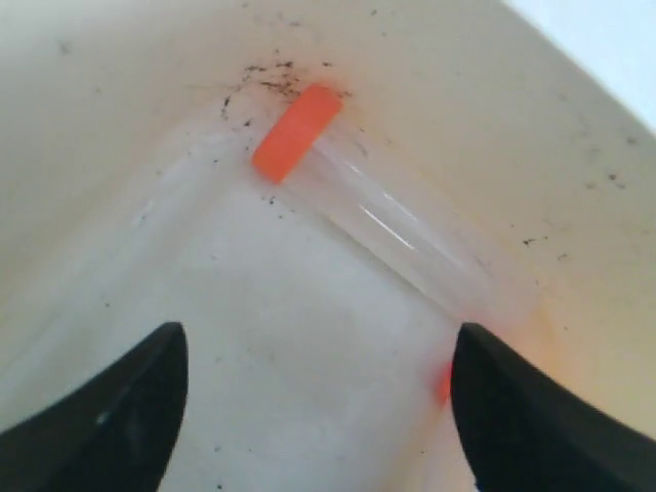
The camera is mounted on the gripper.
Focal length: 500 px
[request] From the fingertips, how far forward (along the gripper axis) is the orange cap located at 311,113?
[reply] Approximately 7.0 centimeters
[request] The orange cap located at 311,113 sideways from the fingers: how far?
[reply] Left: 0.4 centimeters
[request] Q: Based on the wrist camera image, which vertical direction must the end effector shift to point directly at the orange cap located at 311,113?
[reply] Up
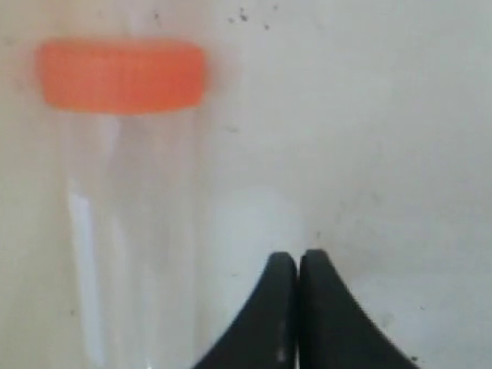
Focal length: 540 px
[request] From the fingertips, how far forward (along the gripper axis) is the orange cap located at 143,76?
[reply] Approximately 1.2 centimeters
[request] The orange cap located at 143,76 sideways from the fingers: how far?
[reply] Left: 3.2 centimeters
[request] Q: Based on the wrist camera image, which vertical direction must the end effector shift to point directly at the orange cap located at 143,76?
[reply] Up
